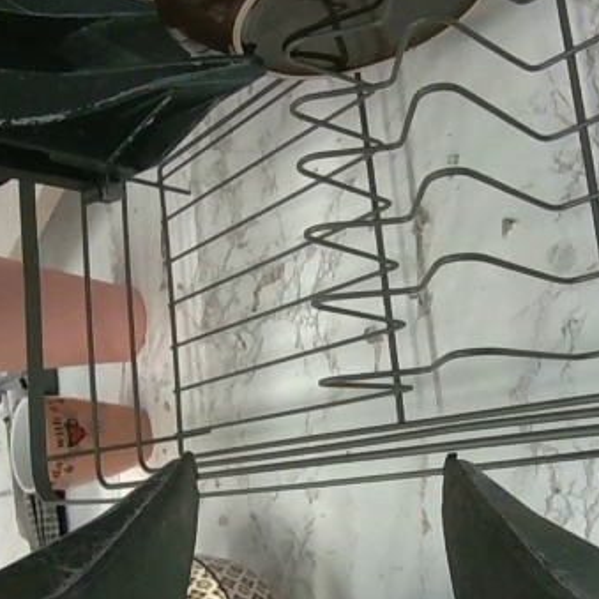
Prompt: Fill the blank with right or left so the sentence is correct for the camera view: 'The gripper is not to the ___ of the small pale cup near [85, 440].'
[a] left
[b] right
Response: [a]

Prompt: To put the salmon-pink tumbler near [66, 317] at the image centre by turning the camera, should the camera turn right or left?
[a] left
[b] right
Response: [a]

